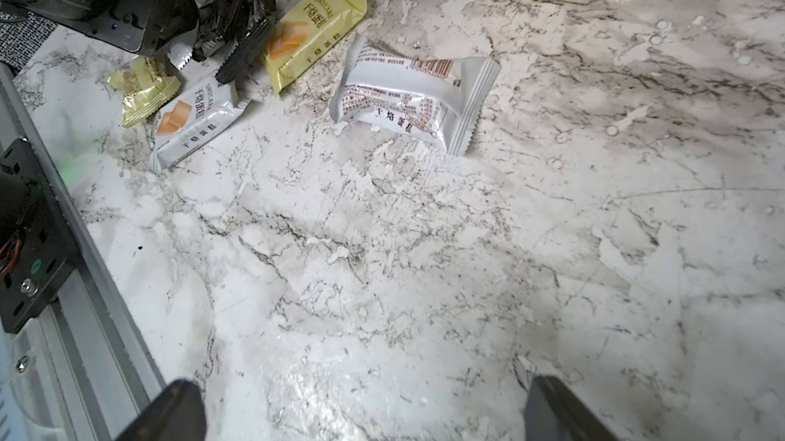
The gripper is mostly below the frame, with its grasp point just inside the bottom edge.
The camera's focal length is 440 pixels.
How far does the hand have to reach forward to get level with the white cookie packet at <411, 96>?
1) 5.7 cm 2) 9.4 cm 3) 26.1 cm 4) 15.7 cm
4
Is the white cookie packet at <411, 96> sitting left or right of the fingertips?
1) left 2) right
2
